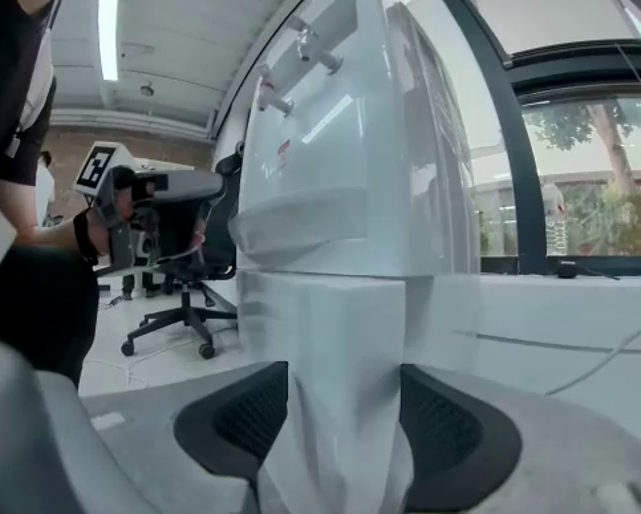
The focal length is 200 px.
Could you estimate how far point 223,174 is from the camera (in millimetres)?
1268

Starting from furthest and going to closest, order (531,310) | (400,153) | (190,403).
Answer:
(531,310), (400,153), (190,403)

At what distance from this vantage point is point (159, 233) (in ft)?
0.698

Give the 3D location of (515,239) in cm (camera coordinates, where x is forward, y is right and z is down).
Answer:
(41.8, 55.2, -5.5)

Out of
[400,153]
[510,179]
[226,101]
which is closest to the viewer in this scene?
[400,153]

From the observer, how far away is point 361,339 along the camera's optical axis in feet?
0.274

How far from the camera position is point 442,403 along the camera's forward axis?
5.3 centimetres

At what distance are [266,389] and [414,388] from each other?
63mm

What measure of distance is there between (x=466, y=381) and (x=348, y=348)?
51 millimetres

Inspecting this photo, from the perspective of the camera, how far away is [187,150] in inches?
114.63

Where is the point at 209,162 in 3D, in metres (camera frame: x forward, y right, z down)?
(3.090, -1.915, -1.591)

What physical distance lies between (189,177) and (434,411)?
0.930 ft

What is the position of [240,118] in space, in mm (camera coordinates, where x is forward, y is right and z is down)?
(2393, -1119, -1867)

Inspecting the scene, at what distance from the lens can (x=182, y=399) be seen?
2.07 inches

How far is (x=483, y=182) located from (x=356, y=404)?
71.4 centimetres

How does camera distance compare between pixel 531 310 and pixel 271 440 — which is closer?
pixel 271 440

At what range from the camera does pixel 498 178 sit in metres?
0.453

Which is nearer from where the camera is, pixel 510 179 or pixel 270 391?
pixel 270 391

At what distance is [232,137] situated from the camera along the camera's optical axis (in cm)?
239.0

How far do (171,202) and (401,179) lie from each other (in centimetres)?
23.8

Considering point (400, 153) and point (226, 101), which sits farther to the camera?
point (226, 101)

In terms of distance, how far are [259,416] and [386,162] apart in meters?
0.138

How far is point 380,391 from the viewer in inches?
3.26
